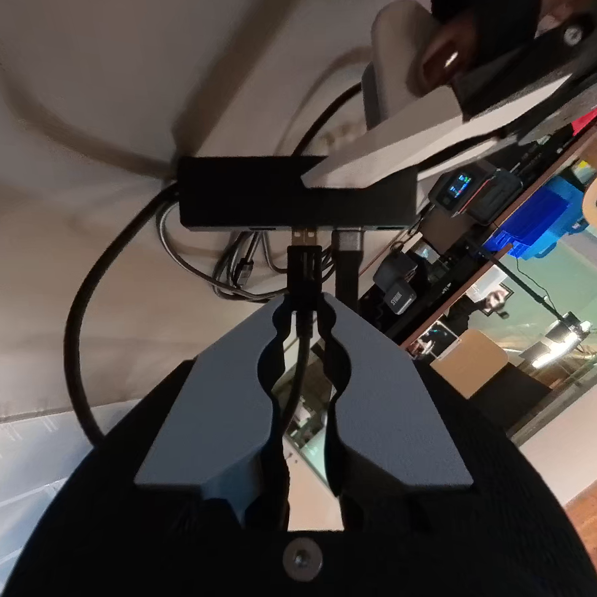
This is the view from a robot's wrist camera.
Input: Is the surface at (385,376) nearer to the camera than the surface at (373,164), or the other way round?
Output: The surface at (385,376).
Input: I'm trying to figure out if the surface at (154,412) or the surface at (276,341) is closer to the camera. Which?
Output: The surface at (154,412).
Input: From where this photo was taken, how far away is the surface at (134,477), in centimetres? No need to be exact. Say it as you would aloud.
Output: Six centimetres.
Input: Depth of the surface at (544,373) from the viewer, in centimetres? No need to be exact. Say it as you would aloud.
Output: Three hundred fifty-five centimetres.
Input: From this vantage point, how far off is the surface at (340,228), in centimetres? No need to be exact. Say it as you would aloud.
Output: Sixteen centimetres.
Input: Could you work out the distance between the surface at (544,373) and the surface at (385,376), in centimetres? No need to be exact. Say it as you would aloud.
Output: Four hundred forty-four centimetres.
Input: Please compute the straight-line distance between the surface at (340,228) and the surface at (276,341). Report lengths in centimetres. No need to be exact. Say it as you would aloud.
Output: Seven centimetres.
